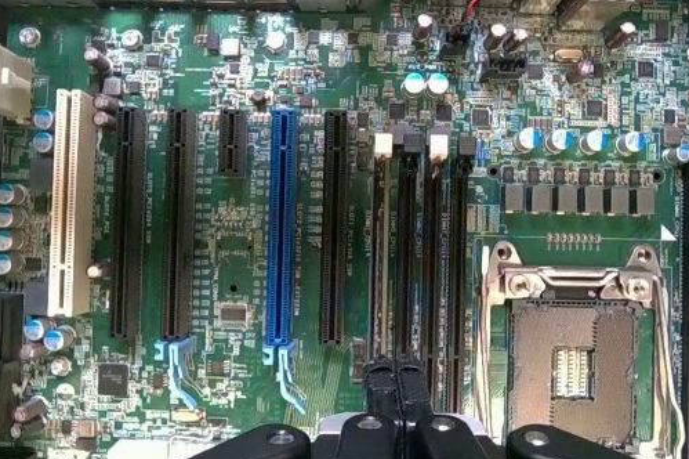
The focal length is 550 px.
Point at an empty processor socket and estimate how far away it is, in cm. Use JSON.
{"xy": [575, 367], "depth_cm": 21.3}
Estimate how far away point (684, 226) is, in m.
0.215
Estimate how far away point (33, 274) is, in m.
0.216
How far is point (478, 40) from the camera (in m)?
0.218
